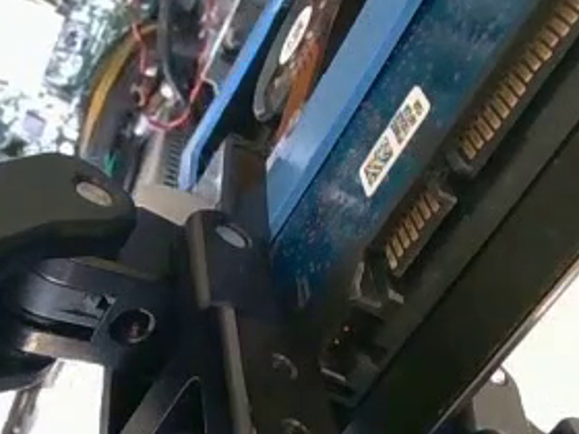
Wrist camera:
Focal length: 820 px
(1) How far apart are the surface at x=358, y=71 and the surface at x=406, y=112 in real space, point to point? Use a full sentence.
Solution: The surface at x=358, y=71 and the surface at x=406, y=112 sit about 0.6 in from each other.
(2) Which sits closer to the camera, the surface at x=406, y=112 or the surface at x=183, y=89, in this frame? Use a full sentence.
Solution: Of the surface at x=406, y=112 and the surface at x=183, y=89, the camera is closer to the surface at x=406, y=112.
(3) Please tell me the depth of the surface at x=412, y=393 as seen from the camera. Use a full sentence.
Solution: The surface at x=412, y=393 appears at a camera distance of 4.4 in.
